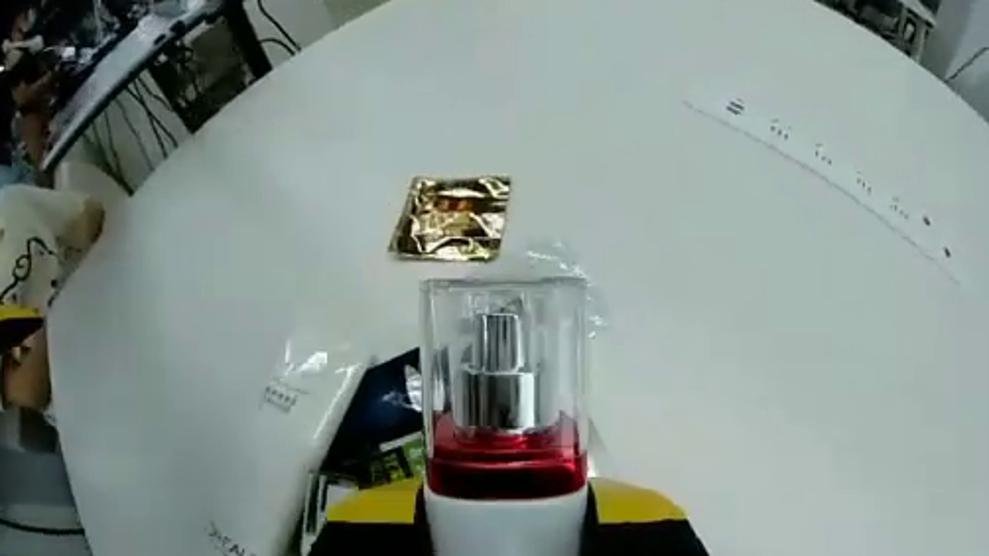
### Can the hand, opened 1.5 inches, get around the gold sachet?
no

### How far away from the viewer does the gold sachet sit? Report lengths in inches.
9.6 inches

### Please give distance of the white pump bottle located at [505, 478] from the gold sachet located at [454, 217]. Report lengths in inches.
7.3 inches

